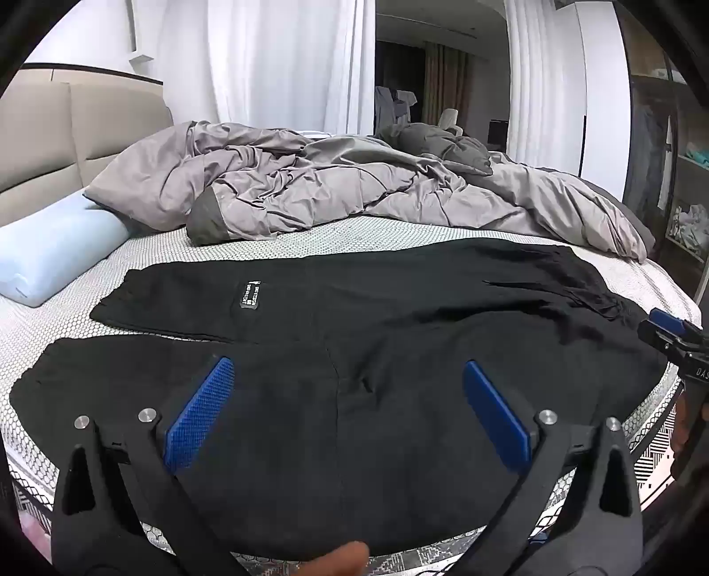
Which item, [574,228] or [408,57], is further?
[408,57]

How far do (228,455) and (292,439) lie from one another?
6.1 centimetres

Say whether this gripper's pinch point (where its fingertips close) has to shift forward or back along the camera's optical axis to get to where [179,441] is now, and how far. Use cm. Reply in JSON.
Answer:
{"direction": "back", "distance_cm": 6.8}

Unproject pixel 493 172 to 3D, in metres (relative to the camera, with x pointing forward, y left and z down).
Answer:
(0.858, -0.545, -0.409)

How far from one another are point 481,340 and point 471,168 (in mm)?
802

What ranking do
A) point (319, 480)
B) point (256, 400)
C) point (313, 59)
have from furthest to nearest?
point (313, 59) > point (256, 400) > point (319, 480)

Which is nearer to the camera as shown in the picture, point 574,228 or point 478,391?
point 478,391

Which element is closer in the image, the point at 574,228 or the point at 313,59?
the point at 574,228

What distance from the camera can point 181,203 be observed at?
0.732 m

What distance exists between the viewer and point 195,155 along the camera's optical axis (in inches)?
33.28

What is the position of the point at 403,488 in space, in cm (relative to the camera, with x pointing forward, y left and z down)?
(17.1, -4.5, 16.7)

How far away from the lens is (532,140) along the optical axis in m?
1.982

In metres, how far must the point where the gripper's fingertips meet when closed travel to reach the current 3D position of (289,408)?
0.156

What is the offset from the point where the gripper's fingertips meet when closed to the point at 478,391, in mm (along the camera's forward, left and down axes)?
(-35, -53, 10)

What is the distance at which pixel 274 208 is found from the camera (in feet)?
2.378

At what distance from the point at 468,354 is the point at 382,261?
295 millimetres

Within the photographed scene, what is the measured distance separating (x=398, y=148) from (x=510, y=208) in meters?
0.534

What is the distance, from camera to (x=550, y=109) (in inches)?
69.59

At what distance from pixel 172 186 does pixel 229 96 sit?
131.6 centimetres

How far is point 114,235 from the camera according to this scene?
59.4 cm

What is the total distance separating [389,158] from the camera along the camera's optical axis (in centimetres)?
91.2

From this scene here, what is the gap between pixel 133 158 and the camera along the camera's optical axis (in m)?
0.675

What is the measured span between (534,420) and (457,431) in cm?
18.6

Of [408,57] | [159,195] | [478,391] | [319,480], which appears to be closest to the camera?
[478,391]

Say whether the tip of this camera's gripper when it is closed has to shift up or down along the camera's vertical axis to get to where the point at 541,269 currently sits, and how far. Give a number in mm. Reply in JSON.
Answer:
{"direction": "up", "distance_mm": 65}

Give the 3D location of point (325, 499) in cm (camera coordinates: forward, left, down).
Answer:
(16.4, 1.7, 17.0)

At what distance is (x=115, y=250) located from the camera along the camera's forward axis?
0.618 m
